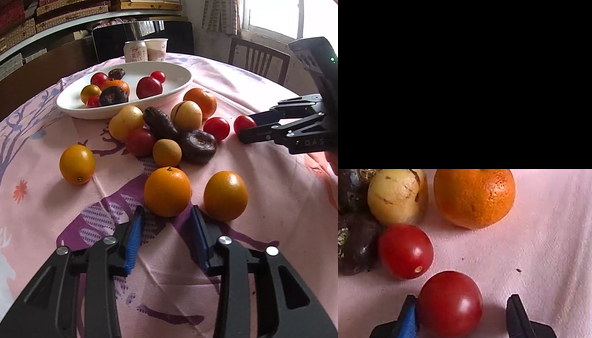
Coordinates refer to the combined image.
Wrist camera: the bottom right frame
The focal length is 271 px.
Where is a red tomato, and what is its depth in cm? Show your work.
Pixel: (450, 304)
Endpoints: (417, 305), (482, 305)
Apparent size = 482 - 417 = 65 px
True size ≈ 2.8 cm
Depth = focal length * true size / apparent size = 271 * 2.8 / 65 = 11.7 cm
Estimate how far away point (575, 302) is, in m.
0.122
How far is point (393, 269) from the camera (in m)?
0.133
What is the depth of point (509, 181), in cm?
14.4
